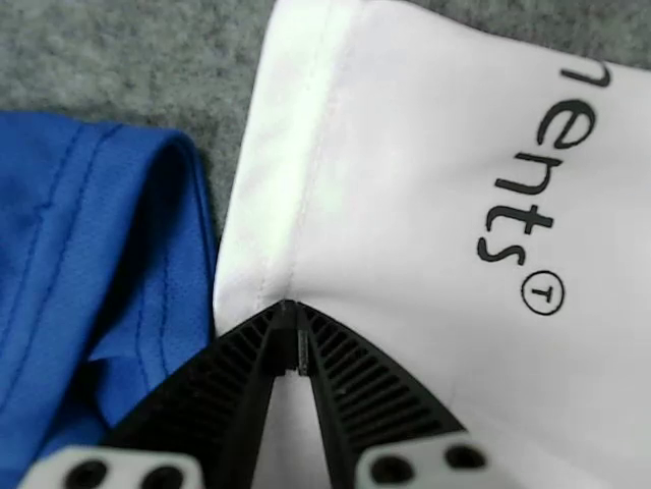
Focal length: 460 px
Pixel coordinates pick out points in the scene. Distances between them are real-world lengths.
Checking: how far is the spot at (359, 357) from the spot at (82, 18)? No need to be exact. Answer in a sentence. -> The segment joining the spot at (359, 357) and the spot at (82, 18) has a length of 4 inches.
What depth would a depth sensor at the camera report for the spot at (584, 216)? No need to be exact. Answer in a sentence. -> The spot at (584, 216) has a depth from the camera of 5 inches.
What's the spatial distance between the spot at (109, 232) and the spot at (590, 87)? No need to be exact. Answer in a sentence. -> As the crow flies, the spot at (109, 232) to the spot at (590, 87) is 5 inches.
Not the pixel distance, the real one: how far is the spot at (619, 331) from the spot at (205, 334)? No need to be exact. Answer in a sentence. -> The vector from the spot at (619, 331) to the spot at (205, 334) has a length of 4 inches.
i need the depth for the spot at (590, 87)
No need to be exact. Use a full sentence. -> The distance from the camera to the spot at (590, 87) comes out to 5 inches.
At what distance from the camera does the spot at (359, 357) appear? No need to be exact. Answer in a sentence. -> In this image, the depth of the spot at (359, 357) is roughly 4 inches.
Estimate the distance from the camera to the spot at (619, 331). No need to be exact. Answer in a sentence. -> The distance between the lens and the spot at (619, 331) is 5 inches.
